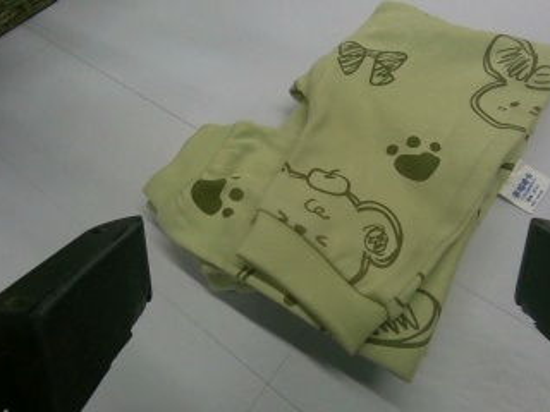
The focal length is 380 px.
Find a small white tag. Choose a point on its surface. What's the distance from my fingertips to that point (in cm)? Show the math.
Where the fingertips would meet: pixel (326, 227), depth ≈ 11.2 cm
Small white tag: pixel (525, 187), depth ≈ 20.8 cm
Forward = object depth - fingertip depth = 20.8 - 11.2 = 9.6 cm
Right of the fingertips ≈ 11.9 cm
Down from the fingertips ≈ -1.6 cm
Distance = √(forward² + right² + down²) = √(9.6² + 11.9² + (-1.6)²) = 15.4 cm
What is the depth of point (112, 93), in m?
0.270
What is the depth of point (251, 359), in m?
0.176
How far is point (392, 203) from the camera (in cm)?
18.5
